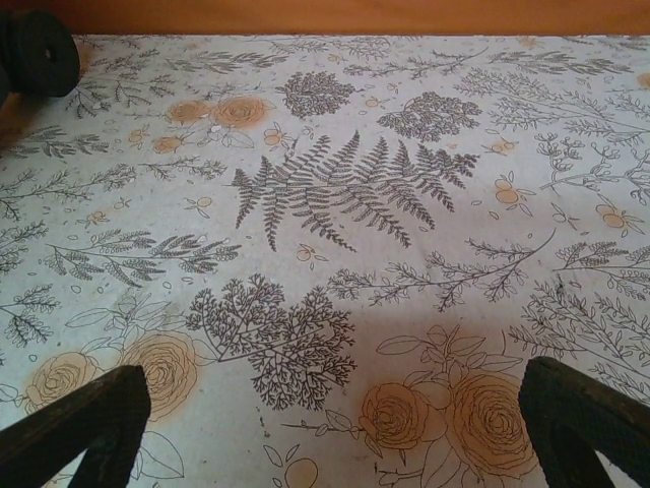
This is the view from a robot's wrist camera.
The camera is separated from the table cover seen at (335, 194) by 23.6 cm.
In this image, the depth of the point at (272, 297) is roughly 19.6 cm.
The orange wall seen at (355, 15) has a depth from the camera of 37.8 cm.
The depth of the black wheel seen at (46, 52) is 28.8 cm.
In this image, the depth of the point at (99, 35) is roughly 37.2 cm.
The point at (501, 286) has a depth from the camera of 19.6 cm.
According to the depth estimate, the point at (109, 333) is 18.6 cm from the camera.
